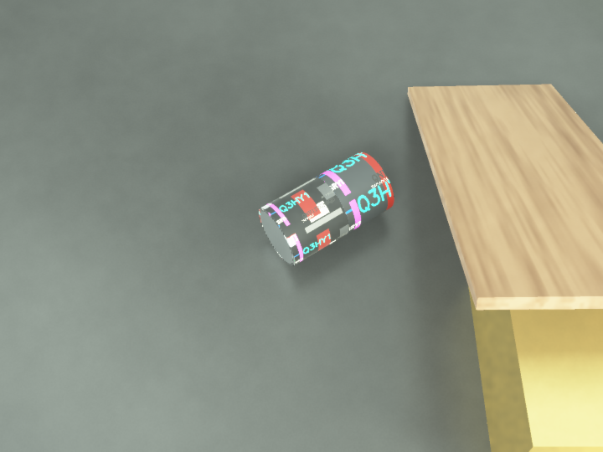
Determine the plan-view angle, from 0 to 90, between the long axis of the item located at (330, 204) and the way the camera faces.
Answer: Approximately 59 deg.
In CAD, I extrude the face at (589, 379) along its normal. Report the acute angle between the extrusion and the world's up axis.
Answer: Approximately 0 deg.
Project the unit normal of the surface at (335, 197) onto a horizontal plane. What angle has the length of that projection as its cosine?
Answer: Approximately 70 deg.
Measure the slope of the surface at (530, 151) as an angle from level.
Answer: Approximately 27 deg.
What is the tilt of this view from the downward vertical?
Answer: Approximately 33 deg.
